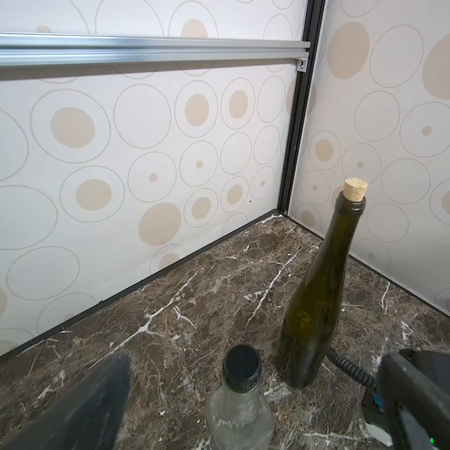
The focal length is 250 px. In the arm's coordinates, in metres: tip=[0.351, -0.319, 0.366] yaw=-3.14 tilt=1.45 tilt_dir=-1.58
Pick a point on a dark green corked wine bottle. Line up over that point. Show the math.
Dark green corked wine bottle: at (314, 305)
Spot straight below the gripper: below the image
Gap right in the image ≈ 0.091 m
Gap up in the image ≈ 0.162 m
Image right, in the arm's axes = (cos(yaw), sin(yaw)) = (cos(-3.14), sin(-3.14)) = (-1.000, -0.002)
Image up, in the arm's axes = (-sin(yaw), cos(yaw)) = (0.002, -1.000)
Move = gap right · image right + gap up · image up = 0.091 · (-1.000, -0.002) + 0.162 · (0.002, -1.000) = (-0.091, -0.162) m
Target = tip + move = (0.351, -0.319) + (-0.091, -0.162) = (0.260, -0.481) m
Length of the move = √((-0.091)² + (-0.162)²) = 0.186 m
Already lined up (within 0.02 m)? 0.186 ≥ 0.02, so no
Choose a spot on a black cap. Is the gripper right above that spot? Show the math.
Black cap: at (242, 361)
Spot straight below the gripper: below the image
Gap right in the image ≈ -0.002 m
Gap up in the image ≈ 0.047 m
Image right, in the arm's axes = (cos(yaw), sin(yaw)) = (cos(-3.14), sin(-3.14)) = (-1.000, -0.002)
Image up, in the arm's axes = (-sin(yaw), cos(yaw)) = (0.002, -1.000)
Move = gap right · image right + gap up · image up = -0.002 · (-1.000, -0.002) + 0.047 · (0.002, -1.000) = (0.002, -0.047) m
Target = tip + move = (0.351, -0.319) + (0.002, -0.047) = (0.353, -0.366) m
Length of the move = √(0.002² + (-0.047)²) = 0.047 m
Lined up (within 0.02 m)? 0.047 ≥ 0.02, so no
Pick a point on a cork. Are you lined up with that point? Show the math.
Cork: at (354, 186)
Spot straight below the gripper: below the image
Gap right in the image ≈ 0.100 m
Gap up in the image ≈ 0.172 m
Image right, in the arm's axes = (cos(yaw), sin(yaw)) = (cos(-3.14), sin(-3.14)) = (-1.000, -0.002)
Image up, in the arm's axes = (-sin(yaw), cos(yaw)) = (0.002, -1.000)
Move = gap right · image right + gap up · image up = 0.100 · (-1.000, -0.002) + 0.172 · (0.002, -1.000) = (-0.100, -0.172) m
Target = tip + move = (0.351, -0.319) + (-0.100, -0.172) = (0.251, -0.491) m
Length of the move = √((-0.100)² + (-0.172)²) = 0.199 m
Lined up (within 0.02 m)? 0.199 ≥ 0.02, so no
